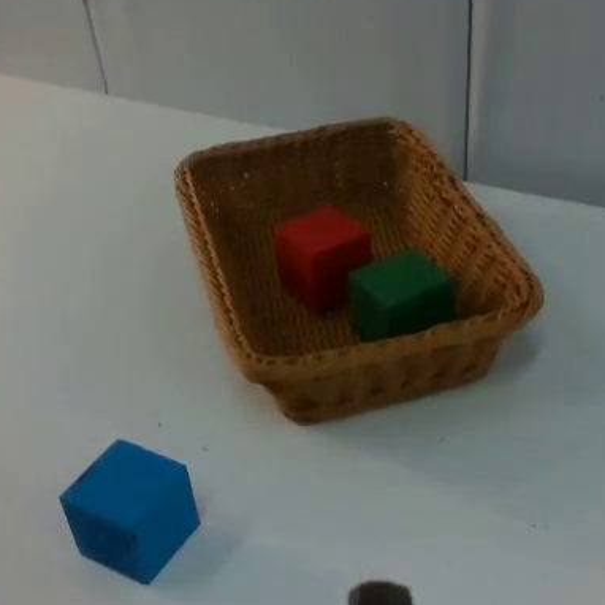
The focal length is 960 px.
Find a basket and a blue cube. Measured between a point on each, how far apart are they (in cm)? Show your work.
Basket: pixel (357, 372), depth ≈ 56.2 cm
Blue cube: pixel (129, 507), depth ≈ 49.6 cm
Gap in the image plane ≈ 13.9 cm
Depth gap = 56.2 - 49.6 = 6.6 cm
Straight-line distance = √(gap in the image plane² + depth gap²) = √(13.9² + 6.6²) = 15.4 cm
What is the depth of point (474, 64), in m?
0.77
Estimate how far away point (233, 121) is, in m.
0.93
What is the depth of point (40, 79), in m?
1.04
